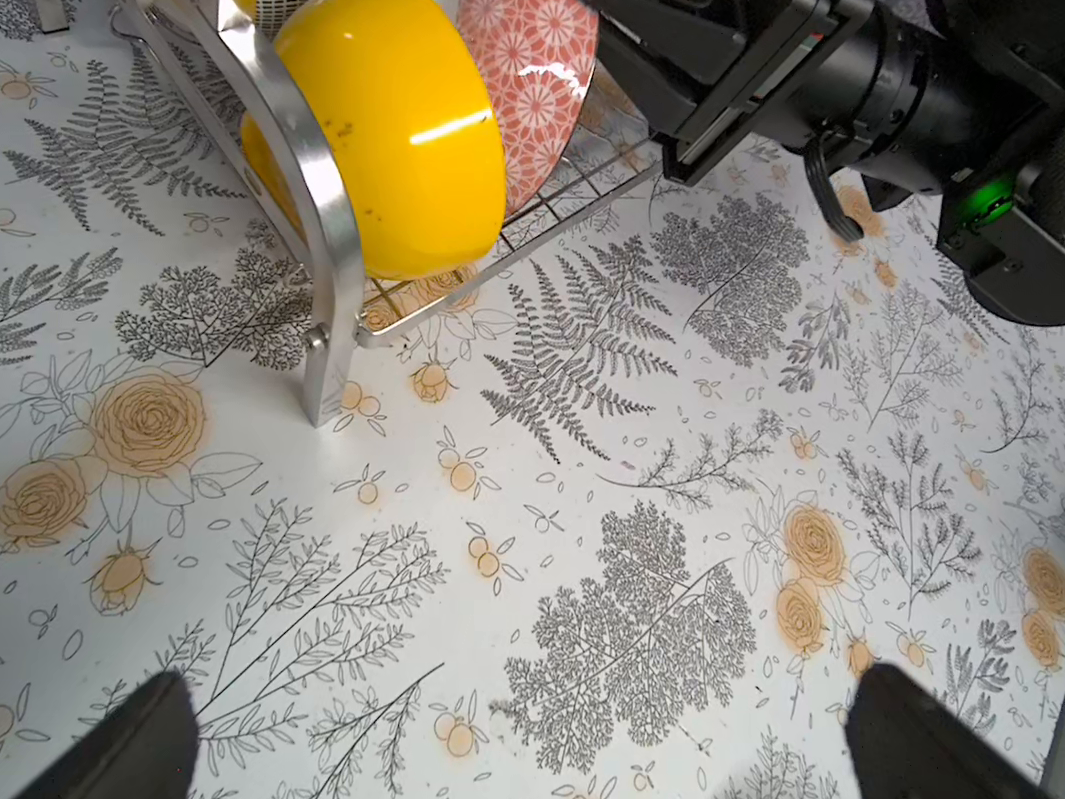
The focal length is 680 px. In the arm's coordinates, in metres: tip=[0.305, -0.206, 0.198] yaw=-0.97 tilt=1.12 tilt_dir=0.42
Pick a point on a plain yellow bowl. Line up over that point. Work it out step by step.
Plain yellow bowl: at (376, 54)
Spot straight below the gripper: (331, 773)
Gap right in the picture ~ -0.034 m (measured in the arm's xy plane; from this camera angle, the point appears right of the landing spot)
Gap up in the picture ~ 0.176 m
Picture right, in the arm's axes = (cos(yaw), sin(yaw)) = (cos(-0.97), sin(-0.97)) = (0.565, -0.825)
Picture up, in the arm's axes = (-sin(yaw), cos(yaw)) = (0.825, 0.565)
Move = gap right * picture right + gap up * picture up = -0.034 * (0.565, -0.825) + 0.176 * (0.825, 0.565) = (0.126, 0.127) m
New position = tip + move = (0.305, -0.206) + (0.126, 0.127) = (0.431, -0.079) m
Length of the move = sqrt(0.126**2 + 0.127**2) = 0.179 m
Lined up before the move (within 0.02 m)? 0.179 >= 0.02, so no
